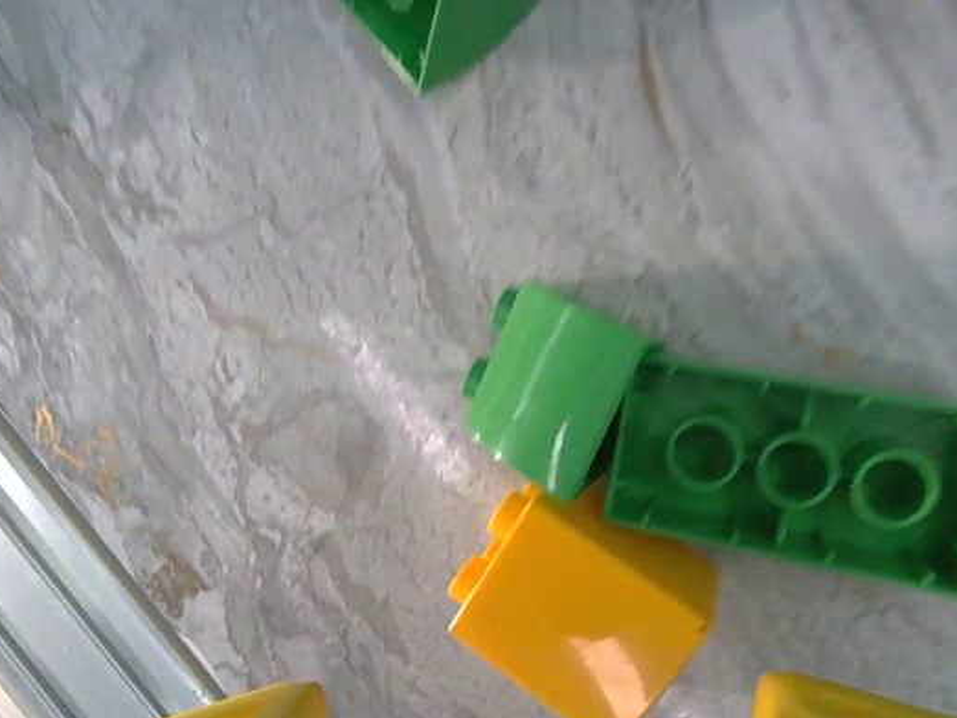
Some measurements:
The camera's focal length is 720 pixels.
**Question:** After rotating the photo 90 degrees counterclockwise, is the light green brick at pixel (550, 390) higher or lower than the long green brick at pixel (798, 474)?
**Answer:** lower

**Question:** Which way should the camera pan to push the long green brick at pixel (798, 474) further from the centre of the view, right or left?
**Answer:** left

